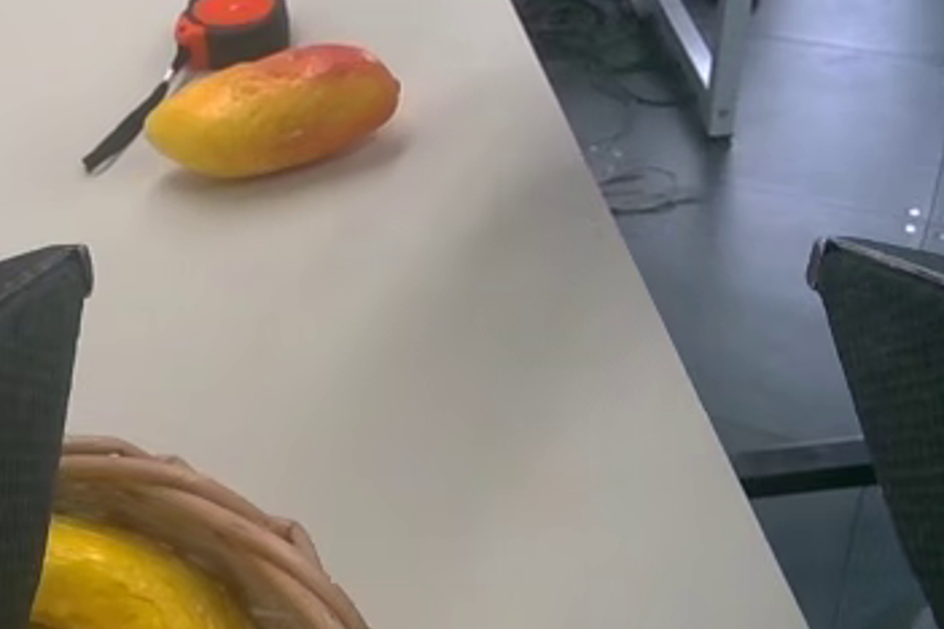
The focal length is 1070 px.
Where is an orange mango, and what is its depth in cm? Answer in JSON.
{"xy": [291, 108], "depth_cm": 48.0}
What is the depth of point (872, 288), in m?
0.094
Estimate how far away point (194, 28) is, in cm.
57.2
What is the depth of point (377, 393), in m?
0.395
